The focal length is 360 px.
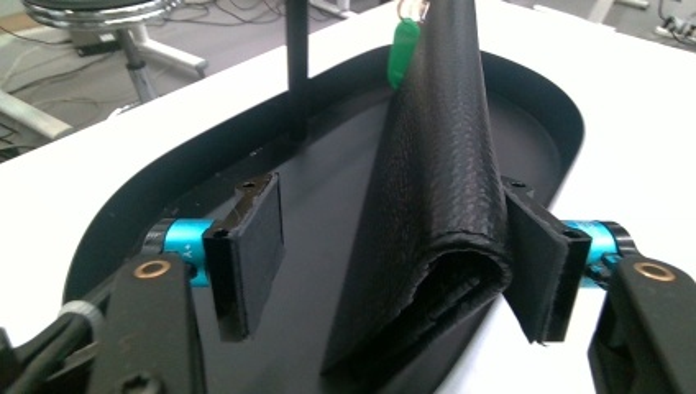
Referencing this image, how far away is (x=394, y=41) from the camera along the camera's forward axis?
236 mm

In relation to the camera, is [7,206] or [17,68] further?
[17,68]

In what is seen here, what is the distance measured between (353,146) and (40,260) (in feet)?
0.55

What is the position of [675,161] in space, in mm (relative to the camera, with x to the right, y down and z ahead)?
(217, -24, 234)

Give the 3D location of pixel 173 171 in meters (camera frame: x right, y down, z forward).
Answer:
(-0.084, -0.012, 0.170)

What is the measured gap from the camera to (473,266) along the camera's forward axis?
81 mm

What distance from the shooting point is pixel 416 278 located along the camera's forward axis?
0.260 feet

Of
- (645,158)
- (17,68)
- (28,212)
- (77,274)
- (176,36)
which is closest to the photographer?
(77,274)

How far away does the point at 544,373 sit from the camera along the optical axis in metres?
0.14

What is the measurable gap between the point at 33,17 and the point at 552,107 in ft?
3.13

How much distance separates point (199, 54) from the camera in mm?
1627

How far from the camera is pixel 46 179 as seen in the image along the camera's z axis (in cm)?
20.1

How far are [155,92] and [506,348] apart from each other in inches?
43.39

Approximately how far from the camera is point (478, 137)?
9.7 centimetres

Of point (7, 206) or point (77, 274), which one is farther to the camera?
point (7, 206)

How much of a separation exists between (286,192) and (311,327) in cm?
7.7

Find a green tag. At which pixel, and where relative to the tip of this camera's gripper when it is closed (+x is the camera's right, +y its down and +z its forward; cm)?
(402, 50), offset (2.6, -10.4, 11.9)

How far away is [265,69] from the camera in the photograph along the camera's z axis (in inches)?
12.68
